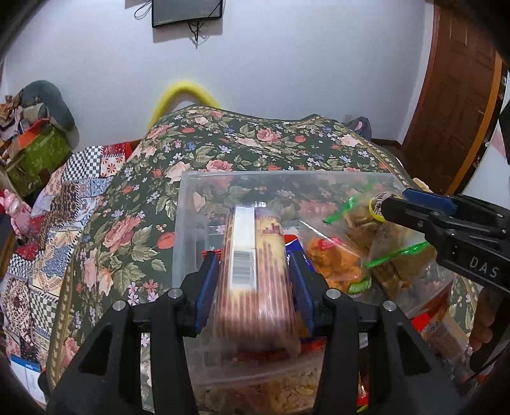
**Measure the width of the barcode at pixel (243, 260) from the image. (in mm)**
It's about 13 millimetres across.

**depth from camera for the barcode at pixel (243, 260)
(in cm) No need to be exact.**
11 centimetres.

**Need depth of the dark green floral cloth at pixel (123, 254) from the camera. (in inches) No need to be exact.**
Maybe 7 inches.

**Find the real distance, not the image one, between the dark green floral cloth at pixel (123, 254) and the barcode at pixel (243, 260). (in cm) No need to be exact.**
Roughly 16 centimetres in a straight line.

